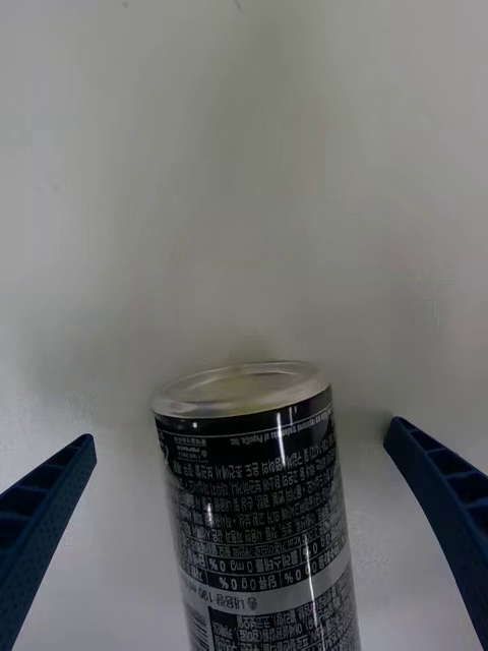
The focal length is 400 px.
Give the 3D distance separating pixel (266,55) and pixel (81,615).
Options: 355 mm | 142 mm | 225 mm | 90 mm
225 mm
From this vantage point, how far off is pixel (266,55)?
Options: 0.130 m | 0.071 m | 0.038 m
0.130 m
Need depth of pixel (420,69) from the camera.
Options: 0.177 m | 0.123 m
0.123 m
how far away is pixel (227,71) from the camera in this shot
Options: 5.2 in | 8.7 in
5.2 in
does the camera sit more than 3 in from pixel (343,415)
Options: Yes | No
Yes
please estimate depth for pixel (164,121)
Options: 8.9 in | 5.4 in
5.4 in
